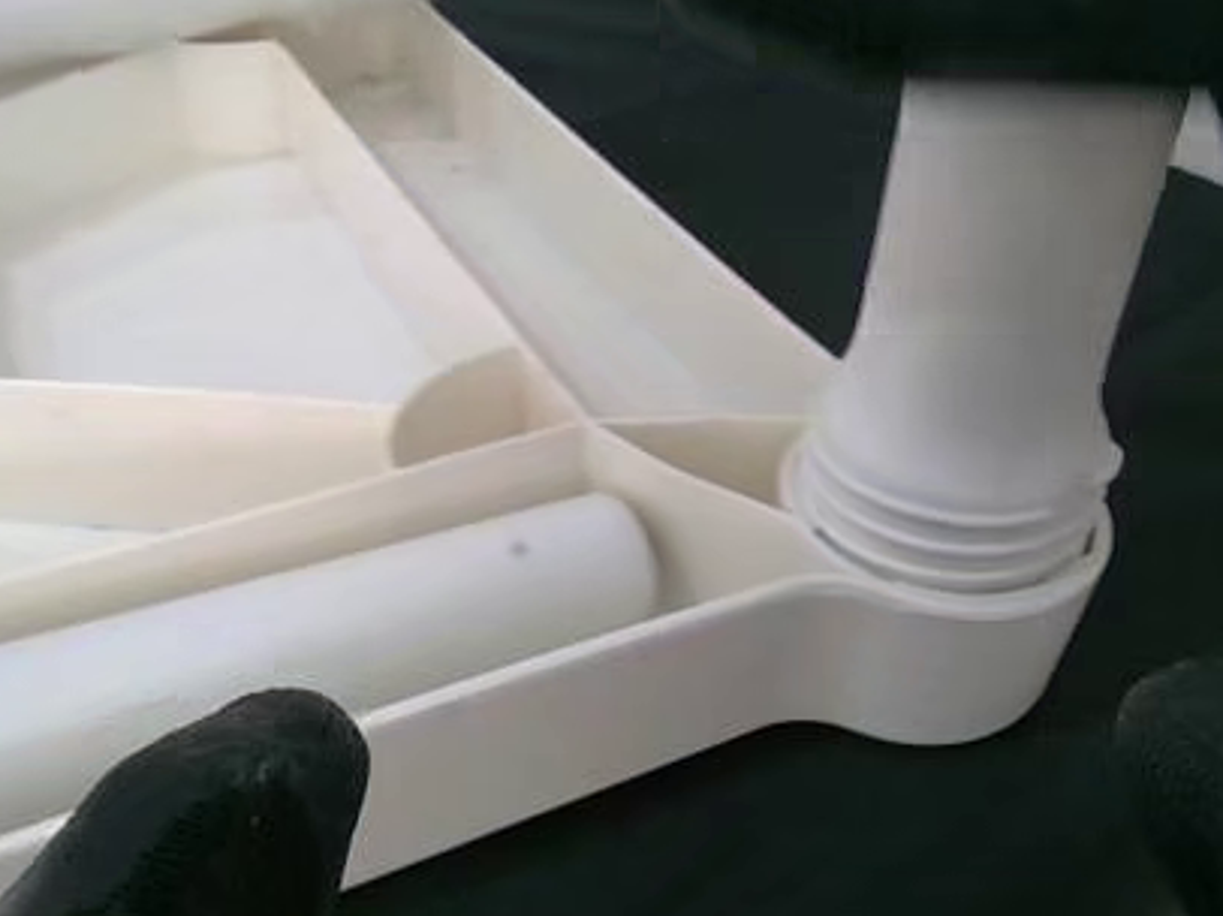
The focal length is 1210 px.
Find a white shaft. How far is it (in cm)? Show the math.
Position in the image: (956, 462)
Endpoints: (869, 285), (1105, 357)
Apparent size = √((1105 - 869)² + (357 - 285)²) = 247 px
Actual size ≈ 3.4 cm
Depth = focal length × actual size / apparent size = 1210 × 3.4 / 247 = 16.7 cm
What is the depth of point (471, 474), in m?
0.191
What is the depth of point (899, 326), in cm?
16.5
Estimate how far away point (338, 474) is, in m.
0.207
